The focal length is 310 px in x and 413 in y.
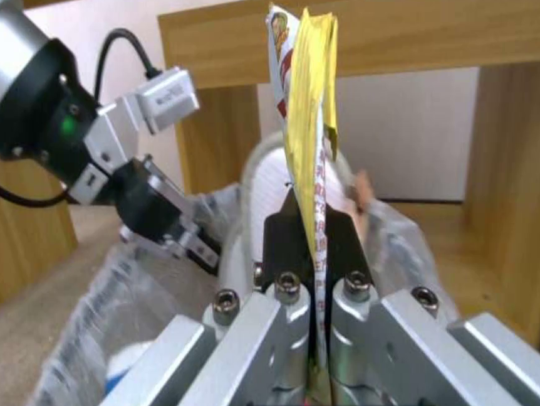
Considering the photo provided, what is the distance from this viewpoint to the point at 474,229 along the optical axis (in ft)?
2.301

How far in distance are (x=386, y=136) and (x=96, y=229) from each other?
1.061 meters

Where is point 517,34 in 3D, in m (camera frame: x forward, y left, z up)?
(0.350, -0.293, 0.149)

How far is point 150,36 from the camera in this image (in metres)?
1.054

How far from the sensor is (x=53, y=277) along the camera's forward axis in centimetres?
92.7

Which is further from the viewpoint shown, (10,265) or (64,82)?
(10,265)

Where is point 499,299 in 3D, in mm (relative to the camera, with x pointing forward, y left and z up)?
(541, -422, -133)

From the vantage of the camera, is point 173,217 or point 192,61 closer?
point 173,217

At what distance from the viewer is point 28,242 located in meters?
0.900

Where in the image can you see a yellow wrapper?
(305,108)

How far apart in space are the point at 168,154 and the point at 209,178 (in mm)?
580

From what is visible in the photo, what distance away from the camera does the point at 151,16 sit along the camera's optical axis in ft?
3.389

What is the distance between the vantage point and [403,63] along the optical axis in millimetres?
397

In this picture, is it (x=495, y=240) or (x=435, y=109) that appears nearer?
(x=495, y=240)

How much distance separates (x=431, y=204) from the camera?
84.9 cm

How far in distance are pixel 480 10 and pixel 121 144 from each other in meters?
0.408

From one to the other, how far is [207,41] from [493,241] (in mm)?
615

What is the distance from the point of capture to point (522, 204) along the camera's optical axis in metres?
0.485
